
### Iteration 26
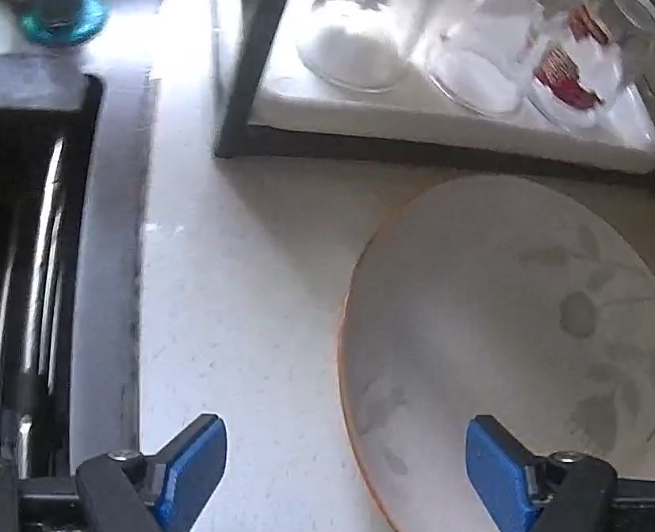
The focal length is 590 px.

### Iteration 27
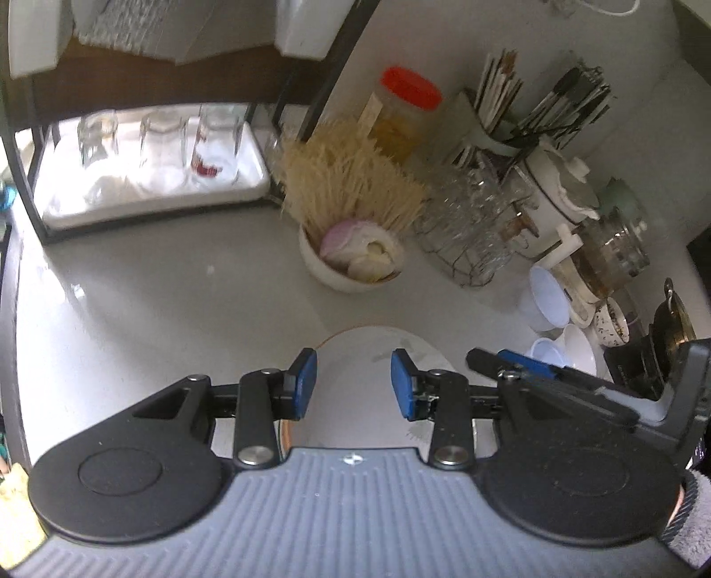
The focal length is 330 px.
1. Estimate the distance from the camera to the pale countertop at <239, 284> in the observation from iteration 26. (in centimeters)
~23.4 cm
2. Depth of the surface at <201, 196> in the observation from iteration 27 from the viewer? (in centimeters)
~32.6 cm
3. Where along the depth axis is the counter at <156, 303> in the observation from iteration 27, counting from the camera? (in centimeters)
~26.6 cm
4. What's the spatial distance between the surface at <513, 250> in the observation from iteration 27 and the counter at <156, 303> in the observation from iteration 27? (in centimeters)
~43.6 cm
